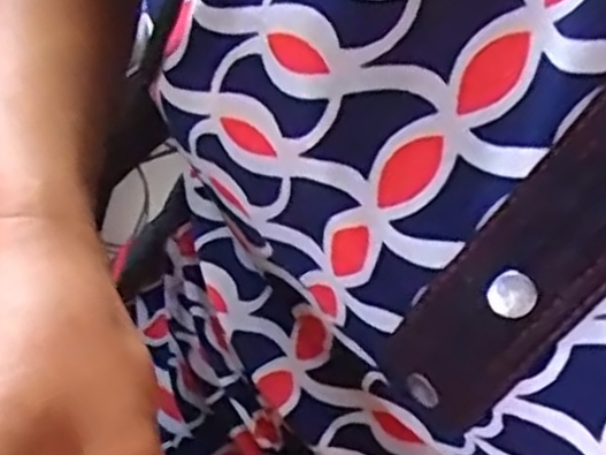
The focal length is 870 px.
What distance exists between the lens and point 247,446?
32.5 centimetres

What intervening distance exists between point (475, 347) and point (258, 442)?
13.3cm

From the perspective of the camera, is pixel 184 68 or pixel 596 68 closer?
pixel 596 68

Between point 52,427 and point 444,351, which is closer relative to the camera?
point 52,427

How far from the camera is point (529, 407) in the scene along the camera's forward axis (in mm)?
206

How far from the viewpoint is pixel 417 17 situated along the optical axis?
0.667ft

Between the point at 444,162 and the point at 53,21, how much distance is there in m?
0.146

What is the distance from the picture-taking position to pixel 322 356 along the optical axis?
27.3cm

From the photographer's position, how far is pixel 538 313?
20.0 cm

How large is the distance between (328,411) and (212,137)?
3.81 inches

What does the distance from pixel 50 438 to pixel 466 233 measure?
0.351ft

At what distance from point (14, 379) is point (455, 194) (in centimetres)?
11.1

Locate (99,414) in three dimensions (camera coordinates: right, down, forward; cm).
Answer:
(-4.8, 4.4, 19.9)

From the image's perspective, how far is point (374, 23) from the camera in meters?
0.205

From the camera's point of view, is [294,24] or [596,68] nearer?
[596,68]

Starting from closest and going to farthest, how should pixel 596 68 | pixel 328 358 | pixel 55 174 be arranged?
1. pixel 596 68
2. pixel 55 174
3. pixel 328 358

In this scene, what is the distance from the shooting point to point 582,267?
195 millimetres

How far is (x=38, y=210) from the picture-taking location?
228 millimetres

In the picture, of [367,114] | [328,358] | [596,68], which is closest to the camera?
[596,68]

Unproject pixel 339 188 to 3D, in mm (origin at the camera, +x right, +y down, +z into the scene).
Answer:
(9, -9, 219)

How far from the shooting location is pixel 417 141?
8.28 inches

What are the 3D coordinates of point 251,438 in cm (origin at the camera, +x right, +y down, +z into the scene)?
(-1.9, 7.9, 32.4)

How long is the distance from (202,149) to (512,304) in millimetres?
97
